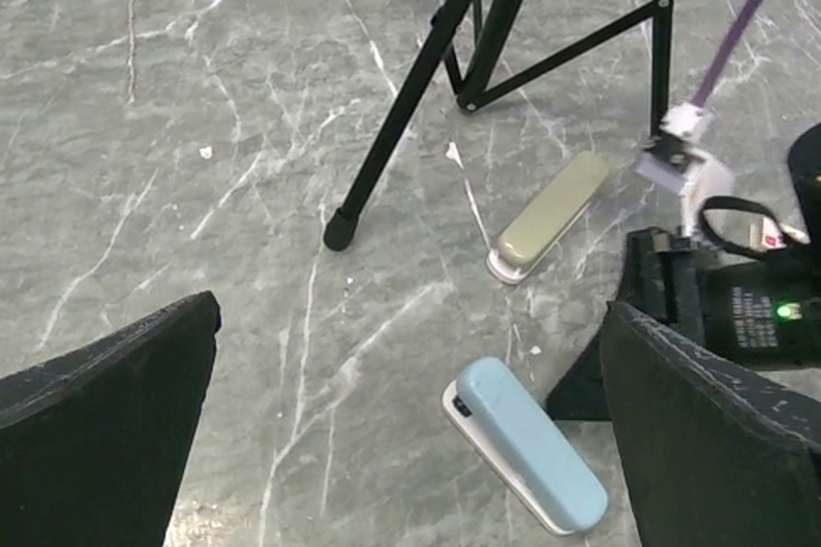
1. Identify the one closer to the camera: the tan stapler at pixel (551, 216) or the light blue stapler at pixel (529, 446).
The light blue stapler
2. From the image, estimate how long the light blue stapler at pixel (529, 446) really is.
About 10.7 cm
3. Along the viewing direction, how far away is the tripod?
About 43.1 cm
